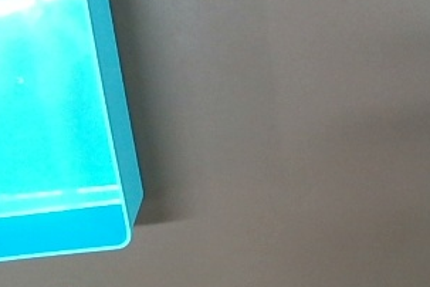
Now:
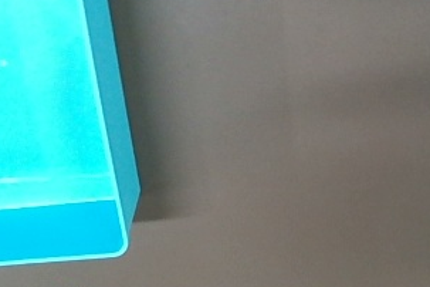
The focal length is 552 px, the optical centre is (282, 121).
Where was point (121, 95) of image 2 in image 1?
[125, 107]
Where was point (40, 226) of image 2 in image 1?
[52, 228]
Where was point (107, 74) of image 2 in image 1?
[112, 86]
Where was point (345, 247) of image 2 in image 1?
[334, 246]
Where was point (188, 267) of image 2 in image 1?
[188, 268]
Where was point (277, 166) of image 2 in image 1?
[268, 170]
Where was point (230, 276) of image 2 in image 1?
[228, 276]
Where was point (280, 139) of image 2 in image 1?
[270, 144]
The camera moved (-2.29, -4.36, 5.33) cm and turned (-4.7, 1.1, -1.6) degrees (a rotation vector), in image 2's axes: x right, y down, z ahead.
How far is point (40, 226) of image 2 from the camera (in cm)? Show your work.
Match in image 1: (52, 228)
Lens distortion: small
Corrected for the turn = (52, 228) rotated by (4.7, -1.1, 1.6) degrees = (40, 176)
Disparity in y = 176 − 226 = -50 px
Pixels from centre = 176 − 121 = 55 px
Depth = (focal length × move down − pixels from centre × move ahead) / disparity = (552 × (-4.36) − 55 × 5.33) / (-50) = (-2406.72 − 293.15) / (-50) = -2699.87 / (-50) = 54.0 cm
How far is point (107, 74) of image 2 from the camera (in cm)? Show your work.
Match in image 1: (112, 86)
Lens distortion: small
Corrected for the turn = (112, 86) rotated by (4.7, -1.1, 1.6) degrees = (100, 35)
Disparity in y = 35 − 74 = -39 px
Pixels from centre = 35 − 121 = -86 px
Depth = (focal length × move down − pixels from centre × move ahead) / disparity = (552 × (-4.36) − (-86) × 5.33) / (-39) = (-2406.72 − (-458.38)) / (-39) = -1948.34 / (-39) = 50.0 cm
